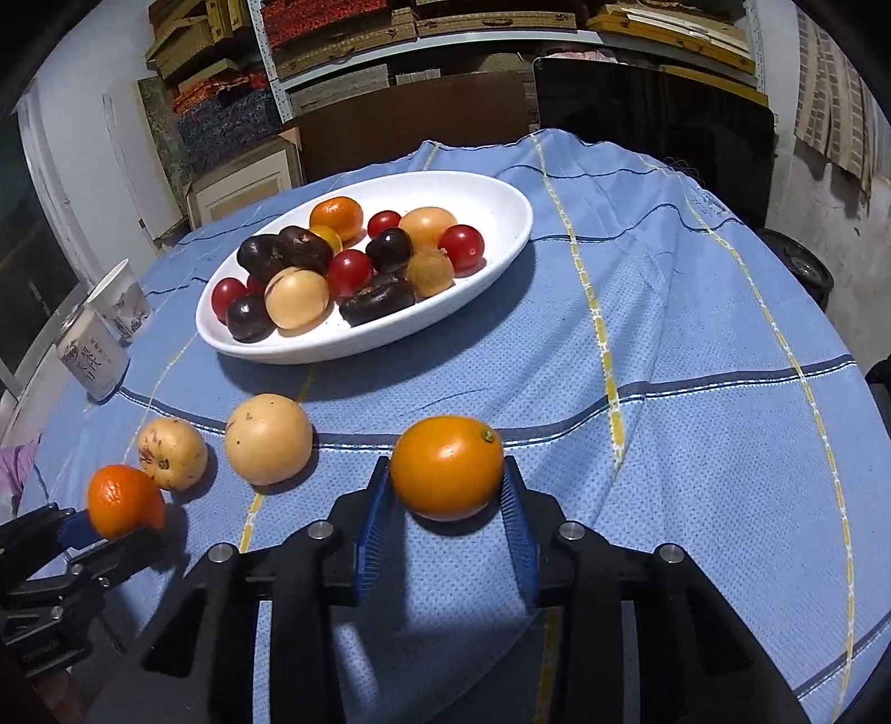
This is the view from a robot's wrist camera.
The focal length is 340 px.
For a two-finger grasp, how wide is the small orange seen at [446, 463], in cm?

I'd say 3.6 centimetres.

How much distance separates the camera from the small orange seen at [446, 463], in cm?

10.1 centimetres from the camera.

